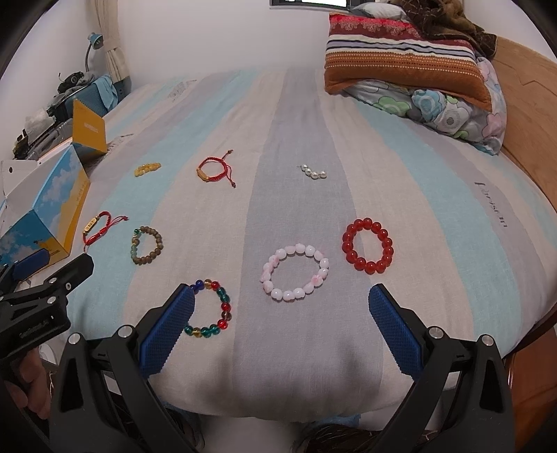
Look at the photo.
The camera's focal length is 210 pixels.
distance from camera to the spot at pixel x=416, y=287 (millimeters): 213
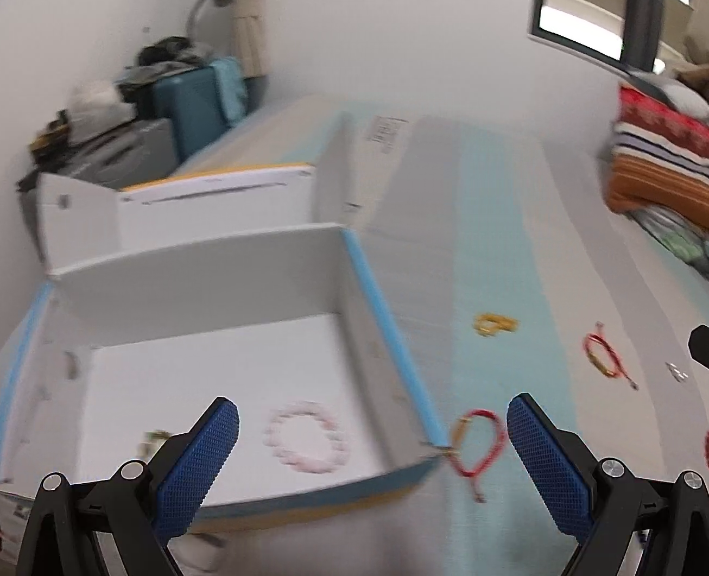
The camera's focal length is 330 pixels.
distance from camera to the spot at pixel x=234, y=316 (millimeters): 356
